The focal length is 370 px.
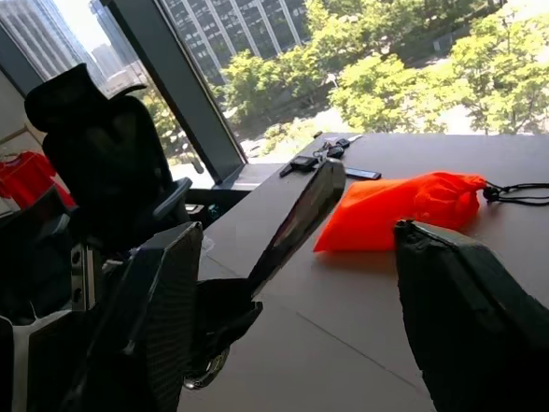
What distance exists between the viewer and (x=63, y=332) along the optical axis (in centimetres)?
15.9

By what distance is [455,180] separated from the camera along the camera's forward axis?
1.416ft

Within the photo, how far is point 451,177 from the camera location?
437 mm

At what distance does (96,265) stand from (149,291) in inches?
5.14

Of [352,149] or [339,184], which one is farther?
[352,149]

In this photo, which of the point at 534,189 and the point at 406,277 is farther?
the point at 534,189

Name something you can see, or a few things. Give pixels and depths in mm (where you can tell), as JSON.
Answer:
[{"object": "spoon", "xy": [299, 210], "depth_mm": 126}, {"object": "office chair", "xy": [108, 160]}, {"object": "orange bag", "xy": [405, 206], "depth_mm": 428}]

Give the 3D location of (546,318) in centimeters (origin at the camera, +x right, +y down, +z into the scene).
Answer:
(4.5, 1.9, 6.2)

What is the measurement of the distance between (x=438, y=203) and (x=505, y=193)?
0.104 metres

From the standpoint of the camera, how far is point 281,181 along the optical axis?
0.767 meters

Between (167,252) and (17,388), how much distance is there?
0.125 metres

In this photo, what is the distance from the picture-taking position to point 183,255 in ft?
0.280

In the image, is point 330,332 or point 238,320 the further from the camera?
point 330,332

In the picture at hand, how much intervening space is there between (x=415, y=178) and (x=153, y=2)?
138.8cm

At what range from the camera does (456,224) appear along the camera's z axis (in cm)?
42.4

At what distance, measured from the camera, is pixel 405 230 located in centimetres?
9.4

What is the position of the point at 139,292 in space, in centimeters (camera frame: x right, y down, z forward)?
(-2.4, 1.6, 6.6)

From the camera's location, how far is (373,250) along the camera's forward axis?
466mm
